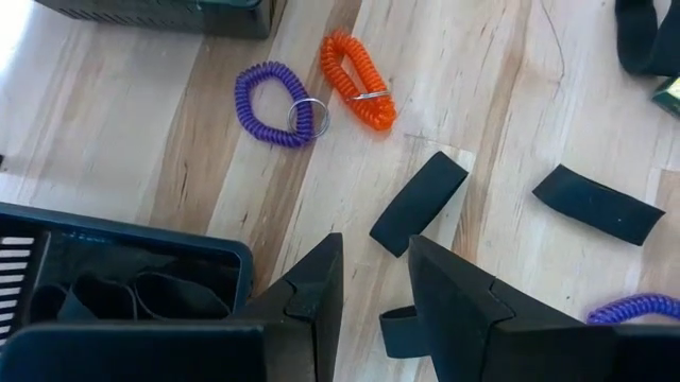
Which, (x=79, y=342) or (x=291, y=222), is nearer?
(x=79, y=342)

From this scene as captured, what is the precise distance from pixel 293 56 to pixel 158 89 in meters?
0.085

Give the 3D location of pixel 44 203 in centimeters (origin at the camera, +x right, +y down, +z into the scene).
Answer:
(-17.9, 0.6, 20.5)

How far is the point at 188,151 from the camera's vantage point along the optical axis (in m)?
0.202

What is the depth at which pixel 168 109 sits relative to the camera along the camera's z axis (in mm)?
206

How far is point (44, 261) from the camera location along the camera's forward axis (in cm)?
19.6

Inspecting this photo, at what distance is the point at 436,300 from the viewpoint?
81 mm

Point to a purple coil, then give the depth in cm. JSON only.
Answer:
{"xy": [274, 103], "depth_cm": 20.1}

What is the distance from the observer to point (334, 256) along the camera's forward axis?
8.7 centimetres

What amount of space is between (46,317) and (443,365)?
0.204 meters

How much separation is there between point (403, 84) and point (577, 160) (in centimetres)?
10.3

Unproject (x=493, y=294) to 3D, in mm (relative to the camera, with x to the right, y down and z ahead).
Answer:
(30, 20, 68)

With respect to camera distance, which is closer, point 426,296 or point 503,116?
point 426,296

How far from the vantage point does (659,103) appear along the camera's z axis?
183mm

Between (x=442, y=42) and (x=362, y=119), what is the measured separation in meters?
0.067

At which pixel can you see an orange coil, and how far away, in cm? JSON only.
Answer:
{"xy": [357, 81], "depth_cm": 19.7}

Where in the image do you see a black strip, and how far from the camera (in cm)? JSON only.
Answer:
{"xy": [419, 204], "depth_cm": 17.8}

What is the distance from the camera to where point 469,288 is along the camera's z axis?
0.070 m

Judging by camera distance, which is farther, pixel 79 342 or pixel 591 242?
pixel 591 242

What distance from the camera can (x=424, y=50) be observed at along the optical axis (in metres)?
0.199
